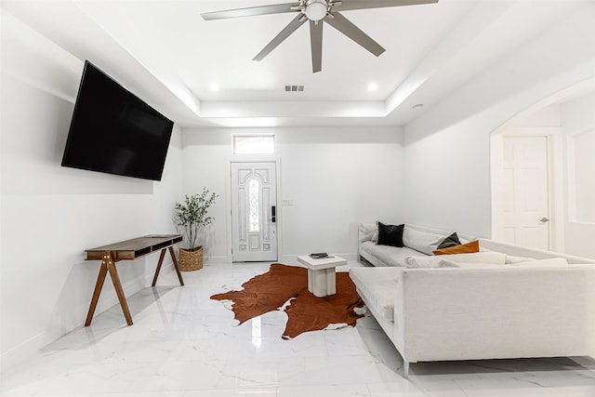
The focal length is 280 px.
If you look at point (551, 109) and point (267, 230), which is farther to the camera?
point (267, 230)

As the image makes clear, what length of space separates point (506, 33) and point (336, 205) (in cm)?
378

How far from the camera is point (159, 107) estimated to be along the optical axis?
4352mm

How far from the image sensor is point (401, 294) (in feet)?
6.30

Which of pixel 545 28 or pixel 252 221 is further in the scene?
pixel 252 221

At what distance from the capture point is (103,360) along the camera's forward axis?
7.34 ft

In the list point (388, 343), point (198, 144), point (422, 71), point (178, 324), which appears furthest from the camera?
point (198, 144)

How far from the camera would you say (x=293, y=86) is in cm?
437

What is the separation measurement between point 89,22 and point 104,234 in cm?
212

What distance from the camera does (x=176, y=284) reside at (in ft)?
14.0

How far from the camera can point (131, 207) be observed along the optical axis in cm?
383

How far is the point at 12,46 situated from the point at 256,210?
4050 mm

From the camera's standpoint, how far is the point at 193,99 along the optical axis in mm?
4605

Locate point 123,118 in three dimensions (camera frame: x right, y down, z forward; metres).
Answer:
(-1.91, -0.88, 3.11)

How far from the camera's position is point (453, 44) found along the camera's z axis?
2.90 metres

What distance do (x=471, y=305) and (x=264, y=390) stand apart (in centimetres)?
147

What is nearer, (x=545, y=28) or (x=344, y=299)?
(x=545, y=28)

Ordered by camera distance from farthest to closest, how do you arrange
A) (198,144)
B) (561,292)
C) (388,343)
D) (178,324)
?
(198,144), (178,324), (388,343), (561,292)

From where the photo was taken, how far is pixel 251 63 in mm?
3625

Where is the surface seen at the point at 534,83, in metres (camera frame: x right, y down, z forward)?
(2.19, -1.06, 2.63)

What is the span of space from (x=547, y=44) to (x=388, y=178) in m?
3.47

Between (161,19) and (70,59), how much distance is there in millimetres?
999

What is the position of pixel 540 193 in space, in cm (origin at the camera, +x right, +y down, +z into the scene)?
(324, -6, 379)
